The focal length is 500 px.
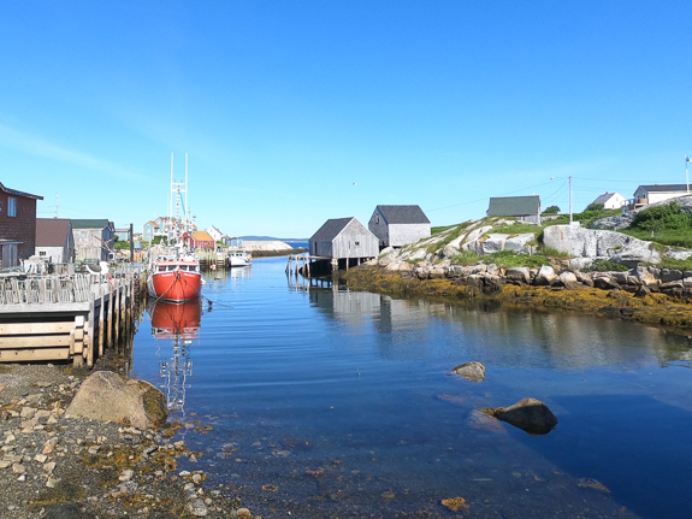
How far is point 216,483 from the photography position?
876 cm

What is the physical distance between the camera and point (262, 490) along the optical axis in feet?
28.6

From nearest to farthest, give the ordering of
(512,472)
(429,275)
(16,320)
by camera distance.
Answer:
1. (512,472)
2. (16,320)
3. (429,275)

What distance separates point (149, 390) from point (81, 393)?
2.04 m

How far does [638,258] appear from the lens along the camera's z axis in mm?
38433

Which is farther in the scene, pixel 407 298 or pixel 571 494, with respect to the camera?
pixel 407 298

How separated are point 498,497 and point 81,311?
46.9ft

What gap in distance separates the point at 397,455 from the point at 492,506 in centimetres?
245

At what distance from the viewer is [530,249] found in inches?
1975

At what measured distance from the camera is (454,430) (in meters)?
12.6

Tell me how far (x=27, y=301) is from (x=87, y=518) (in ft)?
38.4

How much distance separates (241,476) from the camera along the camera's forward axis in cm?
926

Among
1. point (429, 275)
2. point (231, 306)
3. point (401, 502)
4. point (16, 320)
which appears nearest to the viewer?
point (401, 502)

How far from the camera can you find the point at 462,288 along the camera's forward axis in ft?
148

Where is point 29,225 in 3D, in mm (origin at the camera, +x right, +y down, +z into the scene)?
(-18306, -1932, 26503)

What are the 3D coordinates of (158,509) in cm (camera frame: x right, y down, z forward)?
(-293, 390, 741)

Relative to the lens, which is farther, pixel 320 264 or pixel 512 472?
pixel 320 264

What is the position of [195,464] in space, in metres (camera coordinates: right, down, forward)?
(-2.98, 4.03, 9.46)

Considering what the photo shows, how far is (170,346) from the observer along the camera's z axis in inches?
905

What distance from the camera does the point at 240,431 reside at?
38.5 feet

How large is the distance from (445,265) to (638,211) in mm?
17878

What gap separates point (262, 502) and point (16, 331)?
12.1 metres

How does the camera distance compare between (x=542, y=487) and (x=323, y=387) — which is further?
(x=323, y=387)
